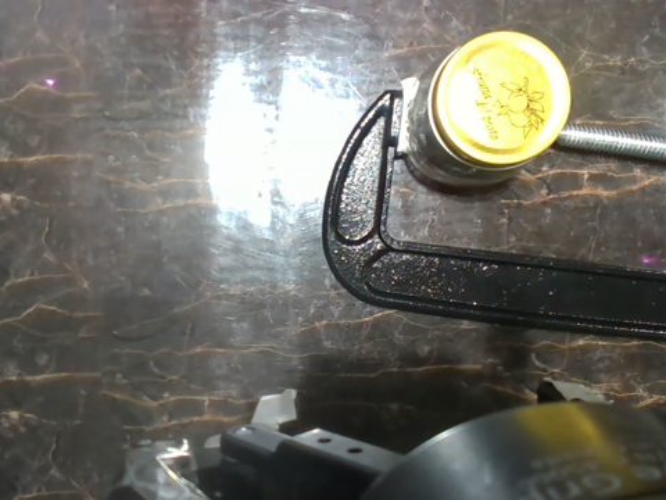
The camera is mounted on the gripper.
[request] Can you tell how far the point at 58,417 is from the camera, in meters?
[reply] Approximately 0.418 m
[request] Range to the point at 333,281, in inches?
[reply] Approximately 16.7 in
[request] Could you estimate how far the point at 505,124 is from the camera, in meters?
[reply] Approximately 0.336 m
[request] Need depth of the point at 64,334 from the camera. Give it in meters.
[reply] Approximately 0.418 m
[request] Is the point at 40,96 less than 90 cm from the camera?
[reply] Yes
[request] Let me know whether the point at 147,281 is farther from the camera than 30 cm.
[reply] Yes
